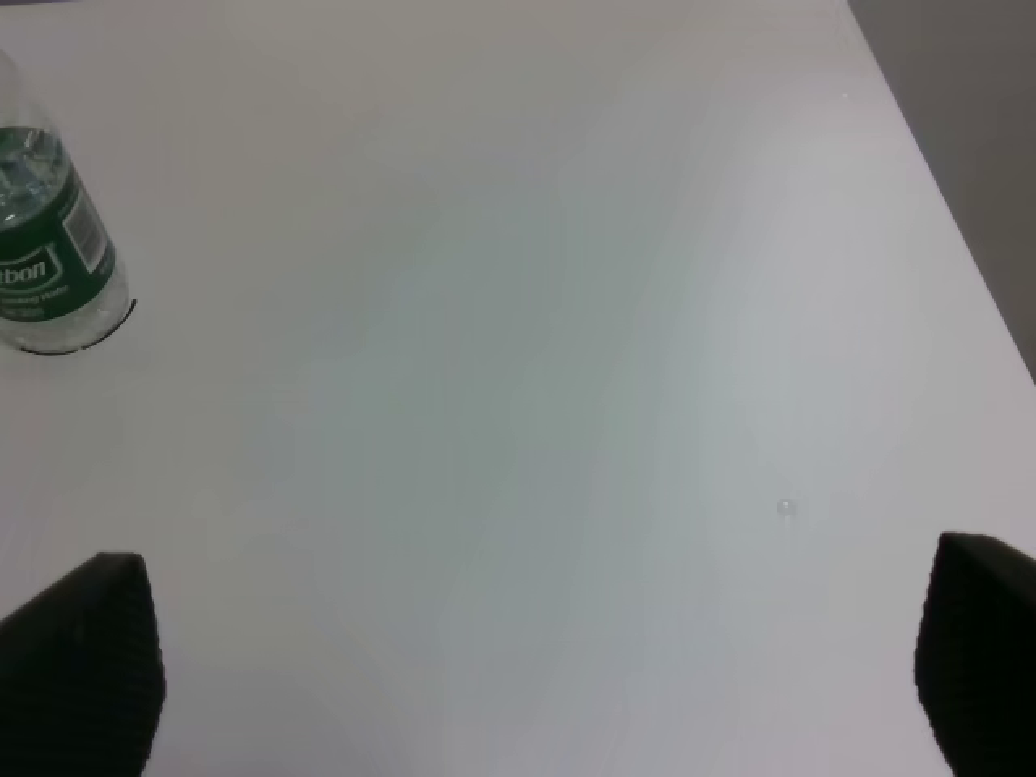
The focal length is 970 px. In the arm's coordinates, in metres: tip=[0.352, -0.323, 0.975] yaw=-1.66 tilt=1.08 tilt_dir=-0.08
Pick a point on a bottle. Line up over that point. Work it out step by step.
Bottle: pixel (49, 261)
Spot straight below the gripper: below the image
Offset right in the image ≈ -0.190 m
Offset up in the image ≈ 0.237 m
Image right, in the arm's axes = (cos(yaw), sin(yaw)) = (cos(-1.66), sin(-1.66)) = (-0.089, -0.996)
Image up, in the arm's axes = (-sin(yaw), cos(yaw)) = (0.996, -0.089)
Move = offset right * image right + offset up * image up = -0.190 * (-0.089, -0.996) + 0.237 * (0.996, -0.089) = (0.253, 0.168) m
Goal = tip + move = (0.352, -0.323) + (0.253, 0.168) = (0.605, -0.155) m
Distance to move = sqrt(0.253^2 + 0.168^2) = 0.304 m
Lined up before moving (within 0.02 m)? 0.304 >= 0.02, so no
